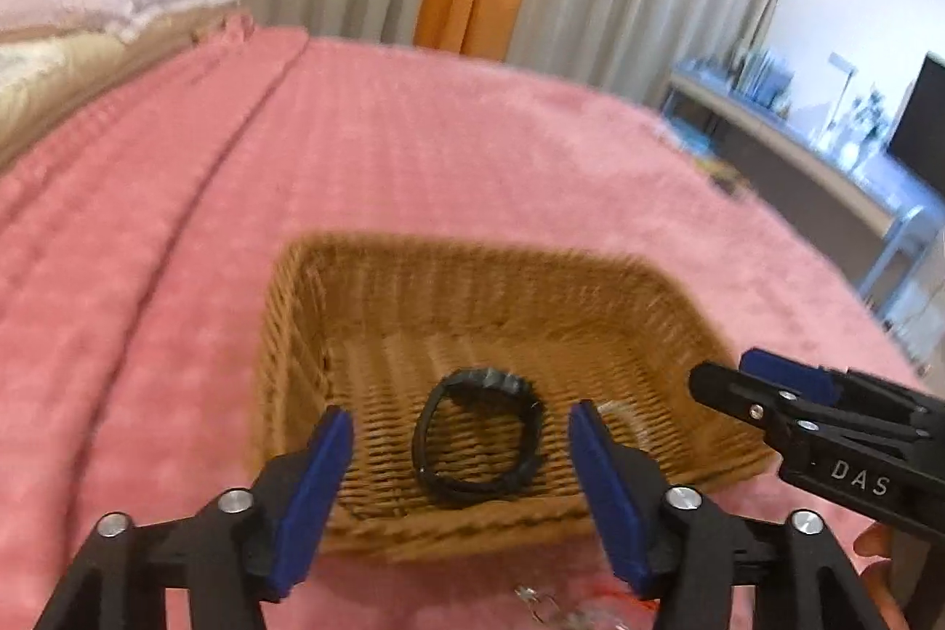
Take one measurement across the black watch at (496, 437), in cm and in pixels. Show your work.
Physical size ≈ 6.3 cm
Endpoints: (413, 437), (541, 437)
Size in the image = 541 − 413 = 128 px
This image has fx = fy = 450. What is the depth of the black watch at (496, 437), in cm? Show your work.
Distance = focal length × physical size / size in the image = 450 × 6.3 / 128 = 22.1 cm
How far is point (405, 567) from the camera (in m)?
0.180
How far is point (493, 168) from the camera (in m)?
0.549
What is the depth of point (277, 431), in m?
0.157
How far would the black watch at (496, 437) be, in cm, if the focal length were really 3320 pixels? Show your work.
Distance = focal length × physical size / size in the image = 3320 × 6.3 / 128 = 163.4 cm
